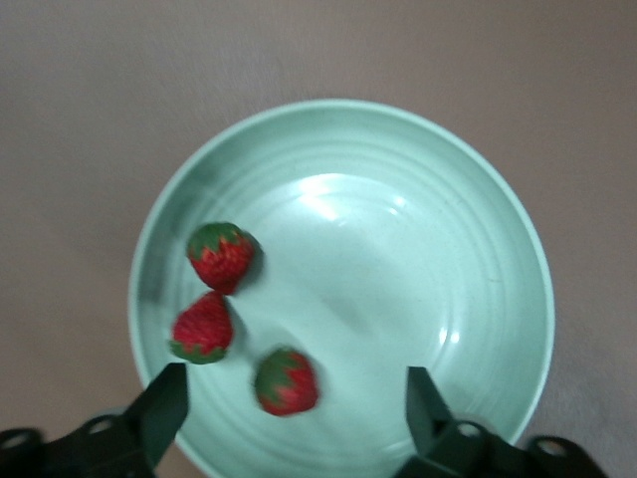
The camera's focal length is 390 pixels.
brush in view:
no
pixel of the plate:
x=398, y=259
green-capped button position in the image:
not found
